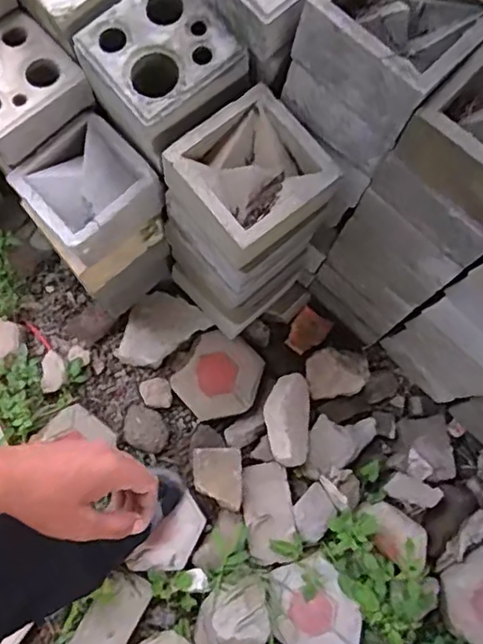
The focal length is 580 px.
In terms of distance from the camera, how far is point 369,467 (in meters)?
1.329

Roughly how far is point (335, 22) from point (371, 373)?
0.826 metres

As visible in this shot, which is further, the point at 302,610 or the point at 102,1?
the point at 302,610

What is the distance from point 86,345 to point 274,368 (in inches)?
17.79

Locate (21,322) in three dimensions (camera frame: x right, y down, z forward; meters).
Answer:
(-0.541, 0.001, 1.399)

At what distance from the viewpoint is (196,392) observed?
52.35 inches

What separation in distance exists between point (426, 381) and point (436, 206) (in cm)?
56.5

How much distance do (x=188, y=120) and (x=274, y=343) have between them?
605 mm

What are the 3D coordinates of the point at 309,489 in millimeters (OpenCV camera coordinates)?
(149, 373, 1295)

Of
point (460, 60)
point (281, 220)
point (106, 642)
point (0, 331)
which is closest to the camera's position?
point (460, 60)

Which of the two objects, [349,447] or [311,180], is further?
[349,447]

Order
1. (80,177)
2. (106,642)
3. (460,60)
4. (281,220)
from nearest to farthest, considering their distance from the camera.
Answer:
(460,60), (281,220), (80,177), (106,642)

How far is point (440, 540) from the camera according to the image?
1.336 m

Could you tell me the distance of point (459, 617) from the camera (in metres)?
1.261

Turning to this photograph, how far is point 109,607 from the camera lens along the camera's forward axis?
4.029ft

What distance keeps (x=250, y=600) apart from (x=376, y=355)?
2.037 ft

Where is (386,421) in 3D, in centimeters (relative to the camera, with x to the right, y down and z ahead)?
(33.8, 23.5, 138.0)

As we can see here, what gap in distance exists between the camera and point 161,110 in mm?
890

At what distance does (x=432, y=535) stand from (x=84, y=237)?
1011 millimetres

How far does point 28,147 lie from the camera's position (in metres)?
1.022

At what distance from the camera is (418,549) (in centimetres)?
122.7

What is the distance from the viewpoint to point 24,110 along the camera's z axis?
97.7 cm
